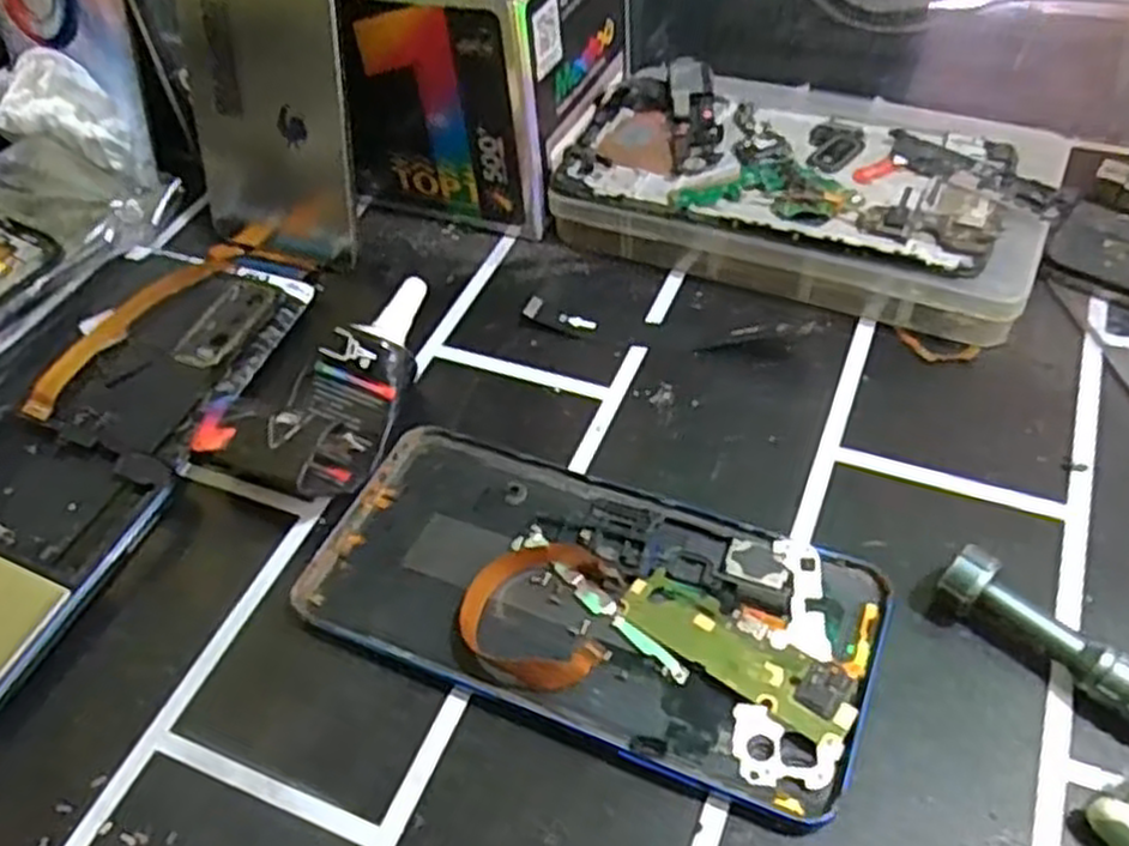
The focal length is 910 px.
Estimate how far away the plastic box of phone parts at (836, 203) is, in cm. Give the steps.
Edge pixels: (563, 150), (1043, 249)
Real span across the view ≈ 18.3 cm
Apparent span = √((1043 − 563)² + (249 − 150)²) = 490 px
Distance = focal length × real span ÷ apparent span = 910 × 18.3 ÷ 490 = 34.0 cm
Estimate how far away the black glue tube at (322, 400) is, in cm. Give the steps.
Edge pixels: (181, 459), (418, 312)
Real span across the view ≈ 9.0 cm
Apparent span = √((418 − 181)² + (459 − 312)²) = 279 px
Distance = focal length × real span ÷ apparent span = 910 × 9.0 ÷ 279 = 29.4 cm
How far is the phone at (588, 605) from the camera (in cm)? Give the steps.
Edge pixels: (349, 506), (862, 726)
Real span across the view ≈ 15.5 cm
Apparent span = √((862 − 349)² + (726 − 506)²) = 558 px
Distance = focal length × real span ÷ apparent span = 910 × 15.5 ÷ 558 = 25.3 cm
